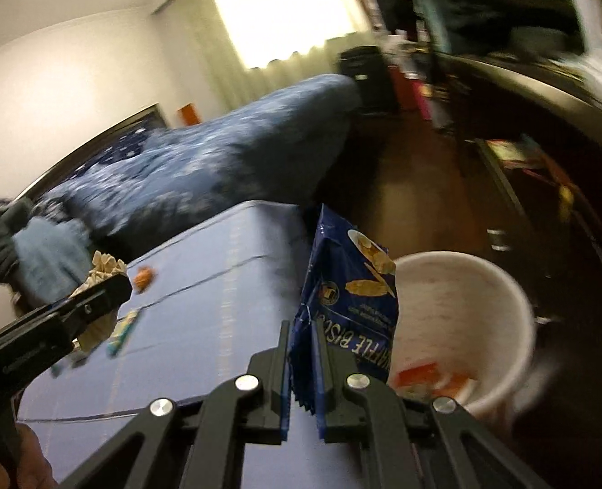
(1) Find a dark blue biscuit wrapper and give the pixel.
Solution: 345,301
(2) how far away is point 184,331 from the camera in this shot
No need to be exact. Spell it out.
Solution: twenty-seven centimetres
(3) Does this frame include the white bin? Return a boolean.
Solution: true
